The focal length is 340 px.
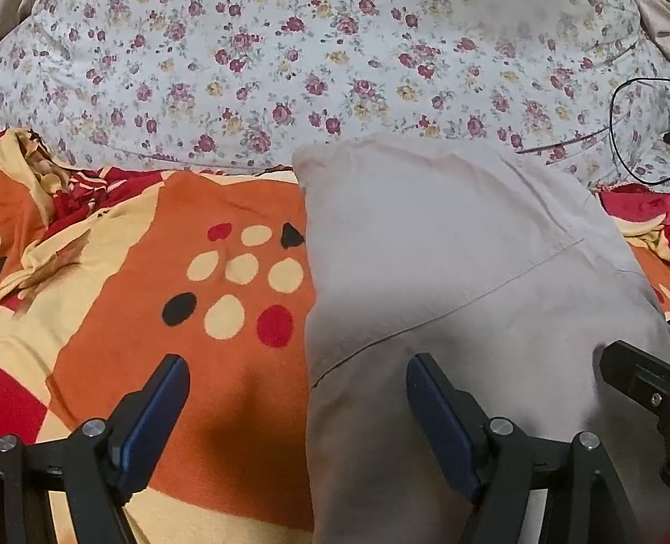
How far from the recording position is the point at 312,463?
116 mm

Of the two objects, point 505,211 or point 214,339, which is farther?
point 214,339

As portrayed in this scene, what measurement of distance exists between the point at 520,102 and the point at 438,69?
0.436 ft

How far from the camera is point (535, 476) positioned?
6.3 cm

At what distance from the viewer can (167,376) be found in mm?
93

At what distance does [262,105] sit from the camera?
0.40 meters

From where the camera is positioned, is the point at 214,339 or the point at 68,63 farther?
the point at 68,63

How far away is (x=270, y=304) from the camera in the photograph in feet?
0.77

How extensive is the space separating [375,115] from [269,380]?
1.163 ft

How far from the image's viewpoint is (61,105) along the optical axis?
0.39 m

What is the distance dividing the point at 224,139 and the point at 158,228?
0.564 ft

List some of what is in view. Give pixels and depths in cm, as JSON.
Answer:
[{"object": "floral quilt", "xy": [314, 62], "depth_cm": 39.4}, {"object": "pale grey garment", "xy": [452, 266], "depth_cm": 15.9}, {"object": "orange blanket", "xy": [226, 215], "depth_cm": 33.1}]

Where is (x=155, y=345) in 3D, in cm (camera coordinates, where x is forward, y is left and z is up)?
(20.2, 12.0, -5.0)

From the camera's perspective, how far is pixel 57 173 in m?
0.39

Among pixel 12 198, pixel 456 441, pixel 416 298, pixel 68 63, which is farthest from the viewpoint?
pixel 68 63

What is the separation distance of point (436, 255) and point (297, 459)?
12.7 cm

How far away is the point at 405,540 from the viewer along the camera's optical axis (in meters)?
0.08

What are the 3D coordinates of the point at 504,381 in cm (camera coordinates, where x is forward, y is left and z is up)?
(12.1, -7.0, -4.5)
